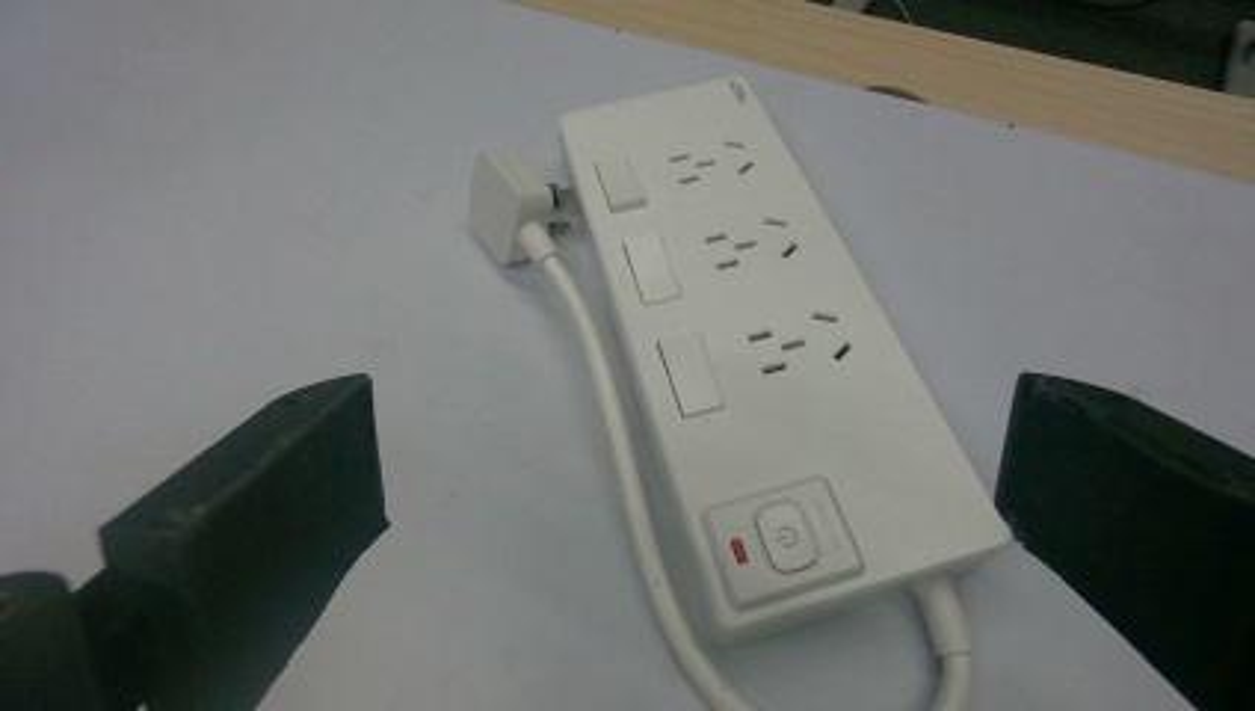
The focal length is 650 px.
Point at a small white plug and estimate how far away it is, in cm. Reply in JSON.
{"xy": [510, 194], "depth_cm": 23.9}
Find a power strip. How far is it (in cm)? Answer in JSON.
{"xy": [824, 496], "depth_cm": 18.3}
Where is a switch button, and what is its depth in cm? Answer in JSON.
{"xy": [782, 519], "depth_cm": 17.9}
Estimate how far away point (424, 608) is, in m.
0.20
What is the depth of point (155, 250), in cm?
28.3
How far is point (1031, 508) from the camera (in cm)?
8.6
